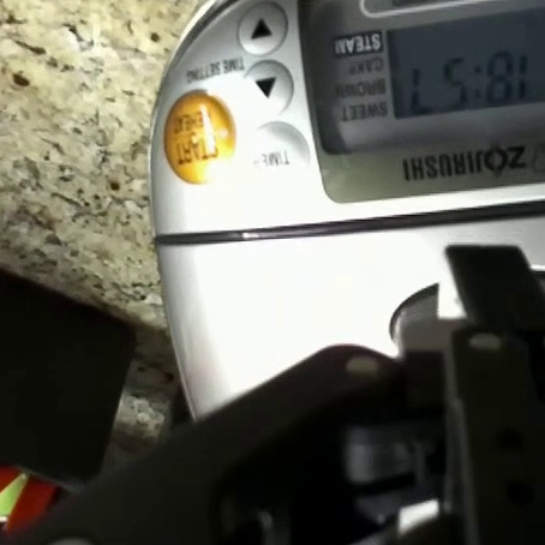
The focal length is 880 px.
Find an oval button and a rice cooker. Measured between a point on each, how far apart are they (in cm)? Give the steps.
Oval button: at (199, 124), depth: about 23.6 cm
Rice cooker: at (531, 52), depth: about 21.6 cm
Offset in the image plane: about 8.5 cm
Depth offset = 23.6 - 21.6 = 2.0 cm
Straight-line distance = sqrt(offset in the image plane^2 + depth offset^2) = sqrt(8.5^2 + 2.0^2) = 8.7 cm
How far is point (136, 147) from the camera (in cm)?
45.0
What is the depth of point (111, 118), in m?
0.441
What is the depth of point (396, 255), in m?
0.224
